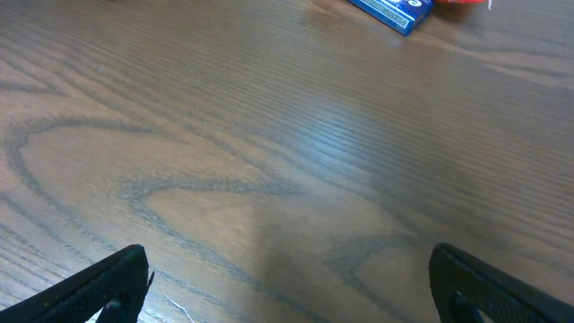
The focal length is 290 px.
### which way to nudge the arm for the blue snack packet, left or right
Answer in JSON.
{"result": "right"}

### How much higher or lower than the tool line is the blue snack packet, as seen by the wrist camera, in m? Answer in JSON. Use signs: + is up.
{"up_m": 0.083}

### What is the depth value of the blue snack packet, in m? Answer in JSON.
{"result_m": 0.256}

